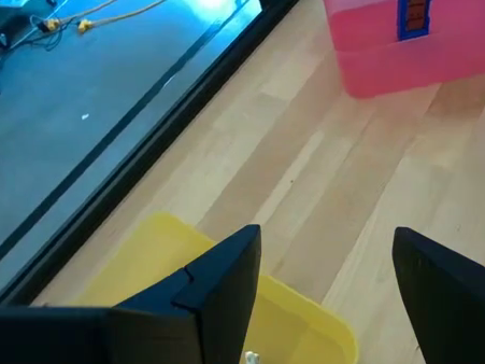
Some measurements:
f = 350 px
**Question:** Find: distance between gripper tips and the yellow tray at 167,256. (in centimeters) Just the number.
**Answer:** 22.8

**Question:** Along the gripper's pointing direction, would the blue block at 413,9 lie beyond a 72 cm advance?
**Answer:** No.

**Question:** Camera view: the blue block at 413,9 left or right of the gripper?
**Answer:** right

